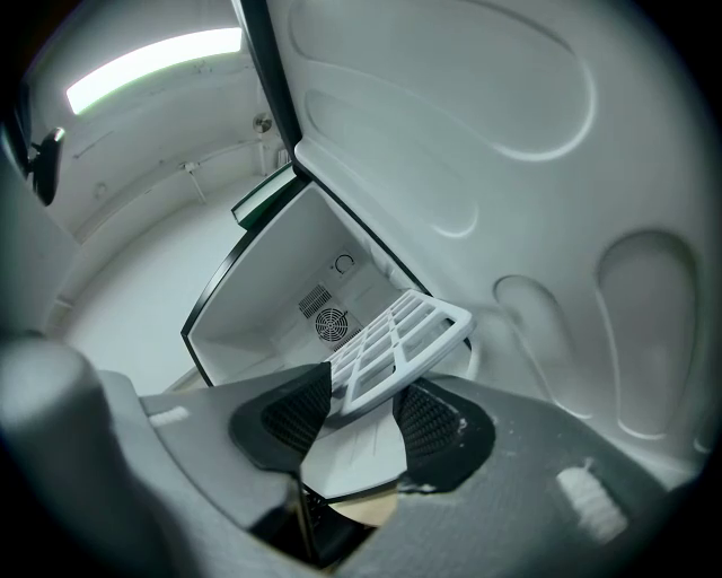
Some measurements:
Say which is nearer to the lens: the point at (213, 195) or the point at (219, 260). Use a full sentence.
Checking the point at (213, 195) against the point at (219, 260), the one with less depth is the point at (219, 260).
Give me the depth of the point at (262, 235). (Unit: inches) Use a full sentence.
The depth at the point at (262, 235) is 8.4 inches.
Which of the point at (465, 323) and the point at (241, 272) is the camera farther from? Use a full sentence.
Between the point at (465, 323) and the point at (241, 272), the more distant from the lens is the point at (241, 272).
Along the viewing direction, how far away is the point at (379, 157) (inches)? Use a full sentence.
In this image, the depth of the point at (379, 157) is roughly 3.1 inches.
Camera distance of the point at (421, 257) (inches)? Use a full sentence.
The range from the camera to the point at (421, 257) is 4.1 inches.
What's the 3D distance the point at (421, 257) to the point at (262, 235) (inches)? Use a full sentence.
The 3D distance between the point at (421, 257) and the point at (262, 235) comes to 8.4 inches.
